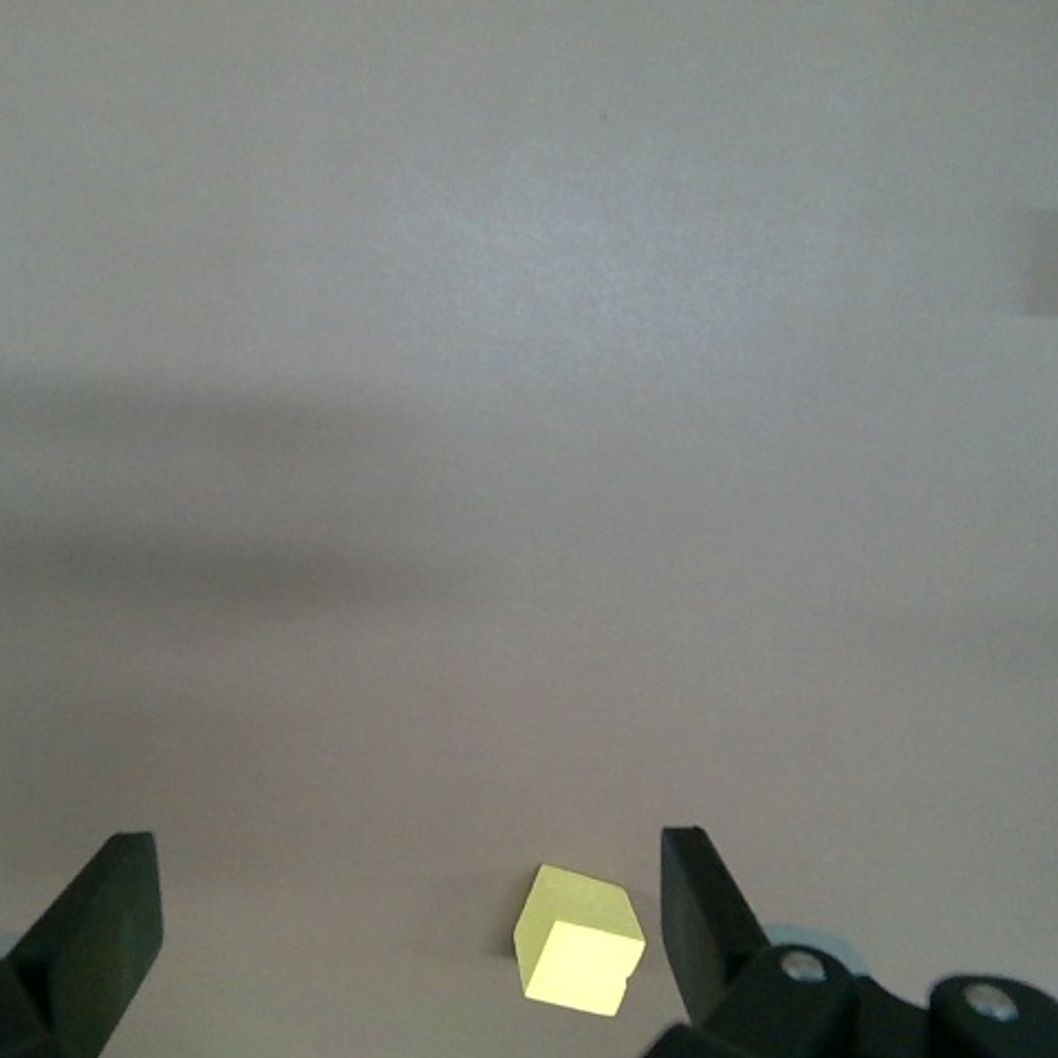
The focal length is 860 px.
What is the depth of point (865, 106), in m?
0.477
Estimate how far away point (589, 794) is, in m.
0.569
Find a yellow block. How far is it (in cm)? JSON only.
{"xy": [578, 944], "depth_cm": 53.0}
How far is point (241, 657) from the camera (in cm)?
53.3
